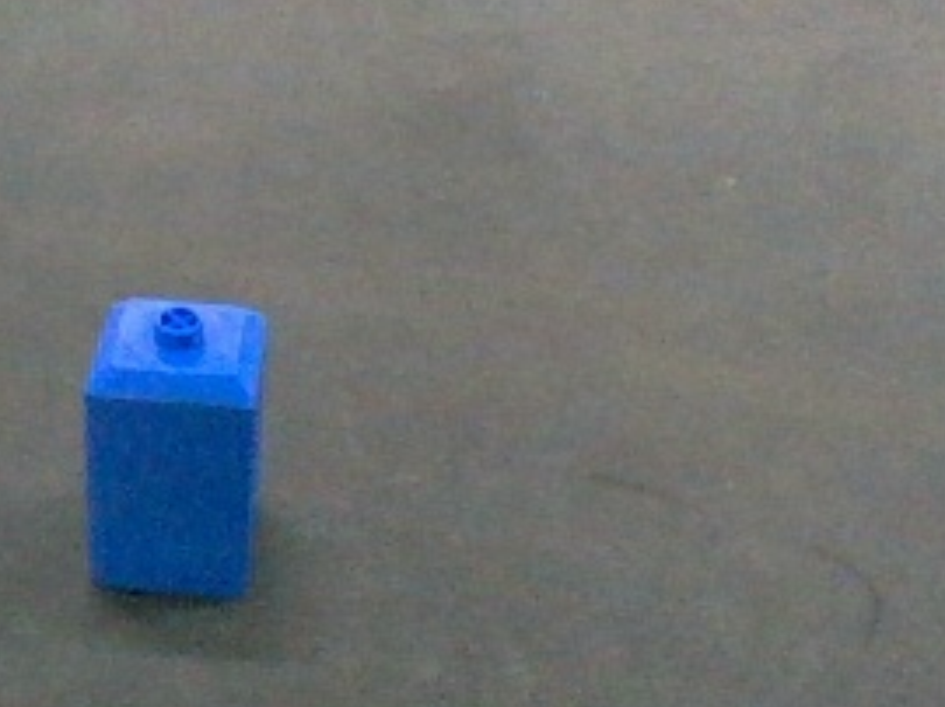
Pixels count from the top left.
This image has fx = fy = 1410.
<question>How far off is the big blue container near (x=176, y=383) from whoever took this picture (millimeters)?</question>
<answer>365 millimeters.</answer>
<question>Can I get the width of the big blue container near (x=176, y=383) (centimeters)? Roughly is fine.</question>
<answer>5 centimeters.</answer>
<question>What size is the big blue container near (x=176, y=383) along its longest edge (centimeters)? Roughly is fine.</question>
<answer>8 centimeters.</answer>
